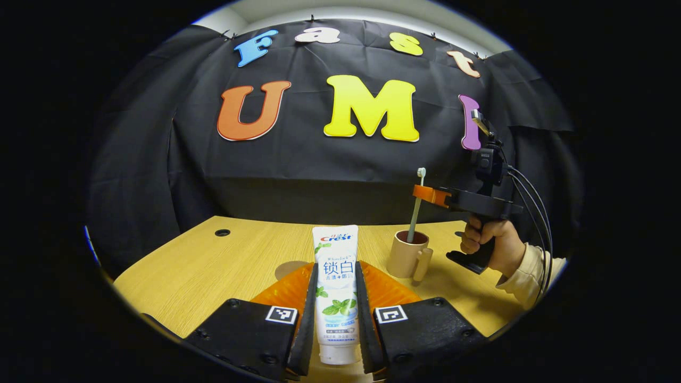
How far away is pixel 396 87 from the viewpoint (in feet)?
1.639

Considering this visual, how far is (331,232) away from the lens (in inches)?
5.57

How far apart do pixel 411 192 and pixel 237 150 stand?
0.651 metres

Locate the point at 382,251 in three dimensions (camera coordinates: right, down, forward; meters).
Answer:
(0.118, 0.170, 0.421)

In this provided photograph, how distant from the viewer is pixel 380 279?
107mm

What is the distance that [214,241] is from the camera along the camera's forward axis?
382mm

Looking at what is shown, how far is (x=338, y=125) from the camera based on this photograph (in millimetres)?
522

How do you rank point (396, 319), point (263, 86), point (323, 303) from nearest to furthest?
1. point (396, 319)
2. point (323, 303)
3. point (263, 86)

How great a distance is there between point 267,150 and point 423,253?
549 mm

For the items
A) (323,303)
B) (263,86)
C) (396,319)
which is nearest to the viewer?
(396,319)

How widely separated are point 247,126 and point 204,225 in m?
0.435

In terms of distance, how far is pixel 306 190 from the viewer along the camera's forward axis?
561mm

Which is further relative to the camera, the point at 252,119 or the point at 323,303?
the point at 252,119

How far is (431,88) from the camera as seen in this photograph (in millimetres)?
506

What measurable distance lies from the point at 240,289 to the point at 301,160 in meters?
0.450

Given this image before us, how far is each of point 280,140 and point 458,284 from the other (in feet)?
2.231

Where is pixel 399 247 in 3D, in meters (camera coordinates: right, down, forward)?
(0.117, 0.111, 0.296)

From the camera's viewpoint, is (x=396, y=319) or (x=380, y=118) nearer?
(x=396, y=319)

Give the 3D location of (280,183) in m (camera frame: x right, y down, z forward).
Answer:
(-0.194, -0.046, 0.547)

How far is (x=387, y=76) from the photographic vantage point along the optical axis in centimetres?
49.1

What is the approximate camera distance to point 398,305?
0.067 m

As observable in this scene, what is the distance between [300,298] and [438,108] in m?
0.779

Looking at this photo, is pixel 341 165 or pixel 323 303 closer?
pixel 323 303
